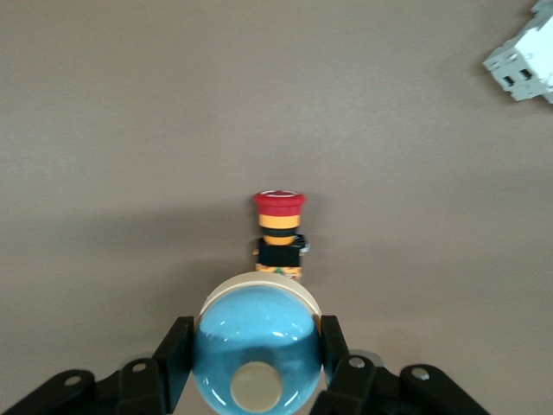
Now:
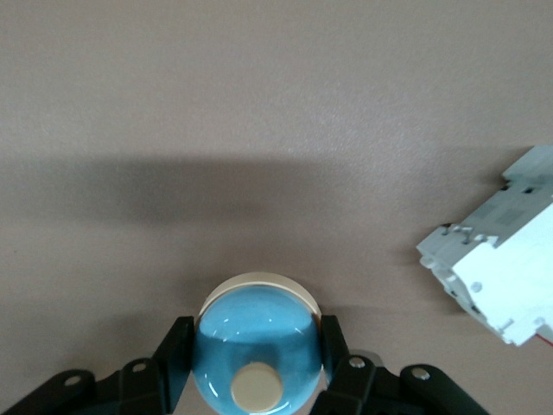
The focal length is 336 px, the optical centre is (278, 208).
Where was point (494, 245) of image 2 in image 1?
[537, 30]
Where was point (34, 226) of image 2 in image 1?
[251, 77]
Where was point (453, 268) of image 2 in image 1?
[515, 47]
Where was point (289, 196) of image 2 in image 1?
[404, 40]
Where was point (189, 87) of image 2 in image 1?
out of view
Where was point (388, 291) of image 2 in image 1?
[469, 94]
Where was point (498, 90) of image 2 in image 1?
out of view
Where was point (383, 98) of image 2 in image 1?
out of view
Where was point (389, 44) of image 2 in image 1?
out of view
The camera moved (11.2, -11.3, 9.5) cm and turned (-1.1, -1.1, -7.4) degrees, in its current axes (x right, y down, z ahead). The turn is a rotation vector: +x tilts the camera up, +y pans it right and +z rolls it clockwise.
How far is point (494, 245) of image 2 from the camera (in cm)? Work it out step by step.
Same point in image 1: (537, 30)
Lens distortion: small
Corrected for the turn = (537, 30) rotated by (1.1, 1.1, 7.4) degrees = (572, 55)
Parallax in y = 55 - 245 = -190 px
Pixels from centre = 55 - 208 = -153 px
Depth = (focal length * move down - pixels from centre * move ahead) / parallax = (336 * (-11.3) - (-153) * 9.5) / (-190) = (-3796.8 - (-1453.5)) / (-190) = -2343.3 / (-190) = 12.3 cm
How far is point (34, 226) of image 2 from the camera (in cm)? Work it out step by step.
Same point in image 1: (251, 77)
Lens distortion: small
Corrected for the turn = (251, 77) rotated by (1.1, 1.1, 7.4) degrees = (275, 68)
Parallax in x = 275 - 34 = 241 px
Pixels from centre = 275 - 278 = -3 px
Depth = (focal length * move right - pixels from centre * move ahead) / parallax = (336 * 11.2 - (-3) * 9.5) / 241 = (3763.2 - (-28.5)) / 241 = 3791.7 / 241 = 15.7 cm
